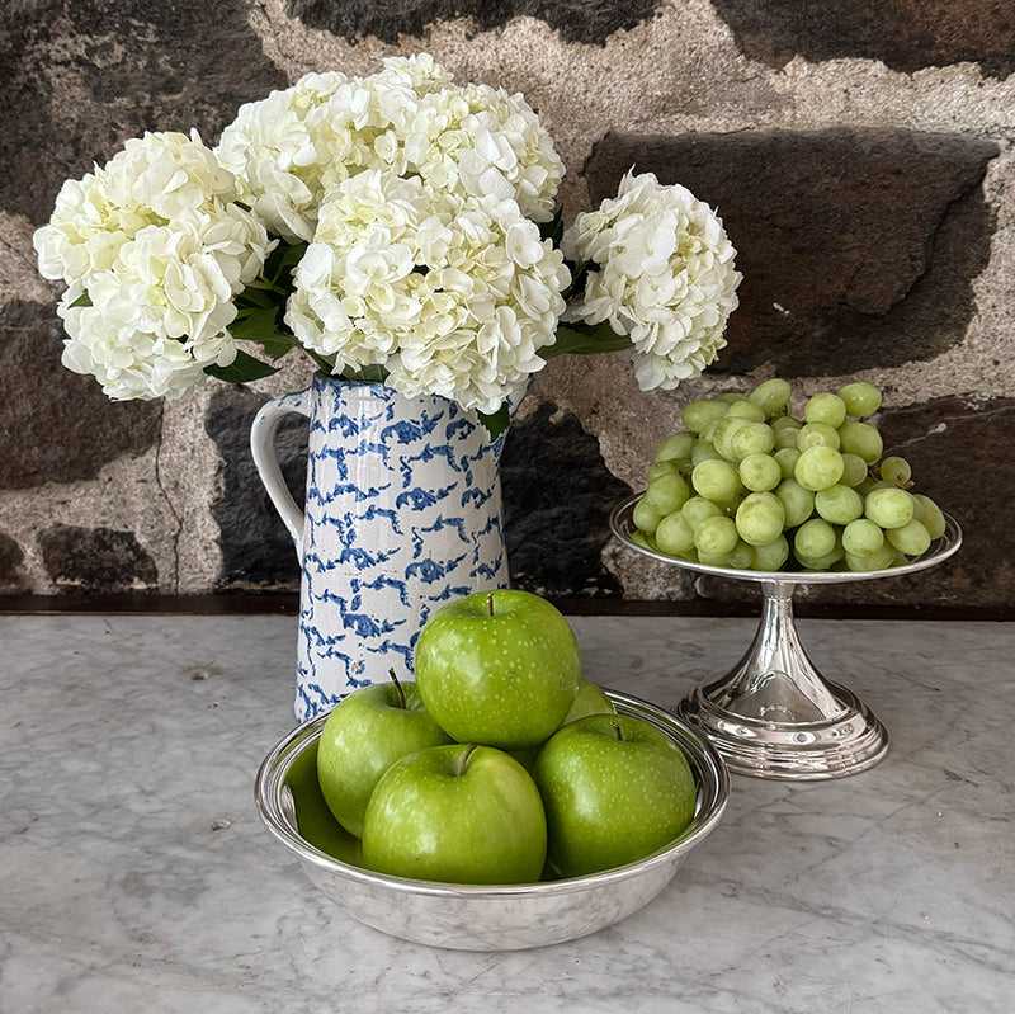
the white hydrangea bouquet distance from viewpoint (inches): 33.0
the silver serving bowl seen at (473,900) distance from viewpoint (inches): 30.2
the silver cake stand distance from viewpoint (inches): 38.8
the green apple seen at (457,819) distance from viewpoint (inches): 30.7
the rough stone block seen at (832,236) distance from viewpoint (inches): 44.3
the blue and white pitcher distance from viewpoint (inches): 37.4
